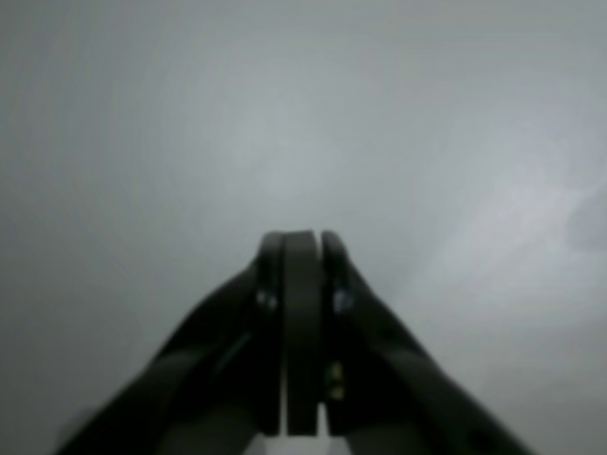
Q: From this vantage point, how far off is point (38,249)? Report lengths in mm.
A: approximately 207 mm
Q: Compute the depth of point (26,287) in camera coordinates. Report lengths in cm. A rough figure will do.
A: approximately 21 cm
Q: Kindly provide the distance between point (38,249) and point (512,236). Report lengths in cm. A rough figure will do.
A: approximately 20 cm
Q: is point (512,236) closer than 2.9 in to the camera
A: no
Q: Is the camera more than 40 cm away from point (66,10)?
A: no
